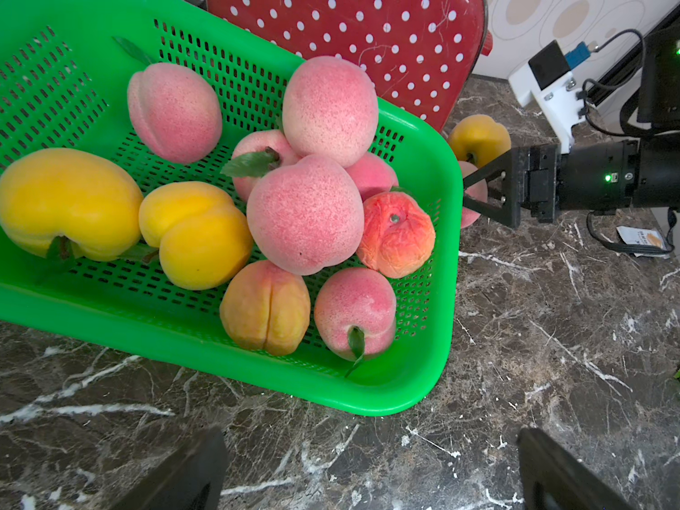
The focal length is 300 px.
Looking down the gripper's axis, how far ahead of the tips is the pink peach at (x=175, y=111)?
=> 224 millimeters.
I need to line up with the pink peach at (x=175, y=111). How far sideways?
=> Left by 164 millimeters.
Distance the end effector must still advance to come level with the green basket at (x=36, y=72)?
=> 211 millimeters.
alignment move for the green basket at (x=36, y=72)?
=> Left by 256 millimeters and up by 110 millimeters.
